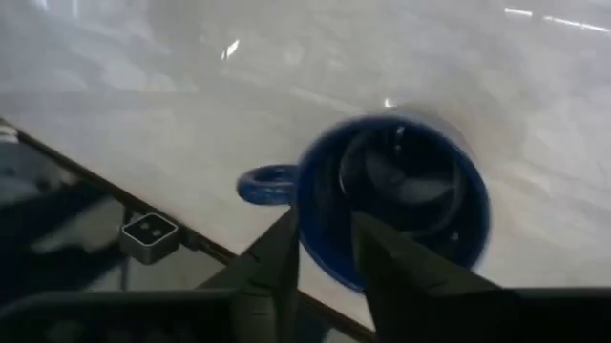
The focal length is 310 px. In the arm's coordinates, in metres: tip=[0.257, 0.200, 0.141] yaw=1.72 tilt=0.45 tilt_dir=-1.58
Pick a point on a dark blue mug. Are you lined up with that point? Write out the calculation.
Dark blue mug: pixel (387, 168)
Where the gripper would land: (397, 151)
Offset right in the image: about -0.006 m
Offset up in the image: about -0.012 m
Image right, in the arm's axes = (cos(yaw), sin(yaw)) = (cos(1.72), sin(1.72)) = (-0.149, 0.989)
Image up, in the arm's axes = (-sin(yaw), cos(yaw)) = (-0.989, -0.149)
Move = offset right * image right + offset up * image up = -0.006 * (-0.149, 0.989) + (-0.012) * (-0.989, -0.149) = (0.013, -0.004) m
Target = tip + move = (0.257, 0.200) + (0.013, -0.004) = (0.270, 0.196) m
Distance to move = sqrt(0.013^2 + (-0.004)^2) = 0.014 m
Lined up (within 0.02 m)? 0.014 < 0.02, so yes
